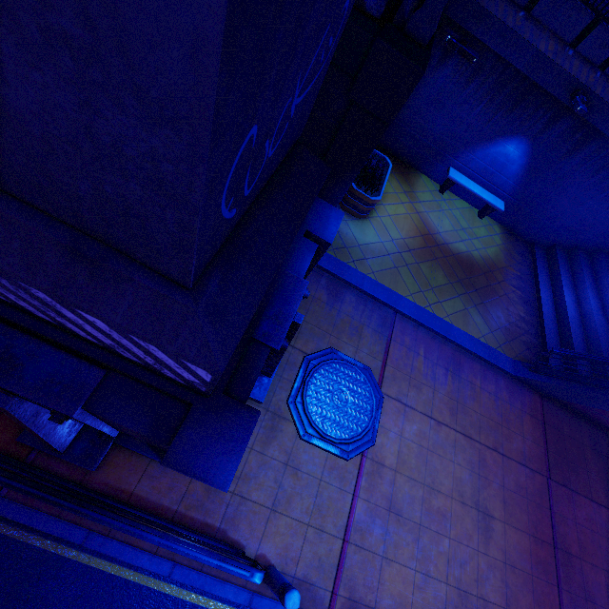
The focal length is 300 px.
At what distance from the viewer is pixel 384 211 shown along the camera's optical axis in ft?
31.3

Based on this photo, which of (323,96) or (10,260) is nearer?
(10,260)

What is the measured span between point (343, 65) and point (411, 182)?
7.35 metres

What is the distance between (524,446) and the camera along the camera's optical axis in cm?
763

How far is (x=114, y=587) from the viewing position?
4.14m

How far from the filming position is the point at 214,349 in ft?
6.74

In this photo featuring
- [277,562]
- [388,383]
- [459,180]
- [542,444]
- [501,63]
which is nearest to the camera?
[277,562]

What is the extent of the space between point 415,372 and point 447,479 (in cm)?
228

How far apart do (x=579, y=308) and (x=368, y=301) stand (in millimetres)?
8066

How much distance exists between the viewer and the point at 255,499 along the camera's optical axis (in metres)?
5.03

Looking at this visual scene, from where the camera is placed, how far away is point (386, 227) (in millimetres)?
9234

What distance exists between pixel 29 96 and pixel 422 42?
535cm

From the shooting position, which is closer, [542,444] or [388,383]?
[388,383]

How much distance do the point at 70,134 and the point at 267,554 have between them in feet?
19.1

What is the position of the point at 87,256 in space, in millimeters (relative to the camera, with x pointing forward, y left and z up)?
(1827, 1305, 288)

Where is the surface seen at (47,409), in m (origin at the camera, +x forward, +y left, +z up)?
(3.18, 2.68, -1.10)

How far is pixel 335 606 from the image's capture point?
4.79 meters

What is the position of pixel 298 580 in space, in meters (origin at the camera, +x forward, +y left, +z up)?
(4.76, 0.10, -4.32)

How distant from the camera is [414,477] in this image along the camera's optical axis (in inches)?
245

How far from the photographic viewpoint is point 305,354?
6.51 meters

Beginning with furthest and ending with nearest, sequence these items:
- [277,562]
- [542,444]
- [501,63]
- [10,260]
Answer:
1. [501,63]
2. [542,444]
3. [277,562]
4. [10,260]

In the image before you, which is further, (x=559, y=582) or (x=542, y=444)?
(x=542, y=444)

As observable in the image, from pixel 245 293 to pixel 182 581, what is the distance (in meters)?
4.61
